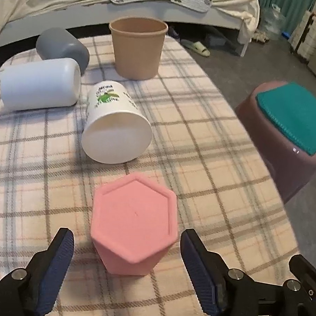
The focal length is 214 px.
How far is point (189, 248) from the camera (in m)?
0.101
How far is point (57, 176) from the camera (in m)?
0.236
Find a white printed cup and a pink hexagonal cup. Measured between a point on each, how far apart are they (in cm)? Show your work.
White printed cup: at (115, 125), depth ≈ 20.0 cm
Pink hexagonal cup: at (133, 225), depth ≈ 11.3 cm
Difference across the image ≈ 7.8 cm
Depth difference = 20.0 - 11.3 = 8.7 cm
Straight-line distance = √(difference across the image² + depth difference²) = √(7.8² + 8.7²) = 11.7 cm
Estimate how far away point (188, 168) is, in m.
0.244
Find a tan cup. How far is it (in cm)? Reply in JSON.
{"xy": [138, 47], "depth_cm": 26.8}
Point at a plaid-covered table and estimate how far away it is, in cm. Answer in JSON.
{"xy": [221, 190], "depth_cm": 22.9}
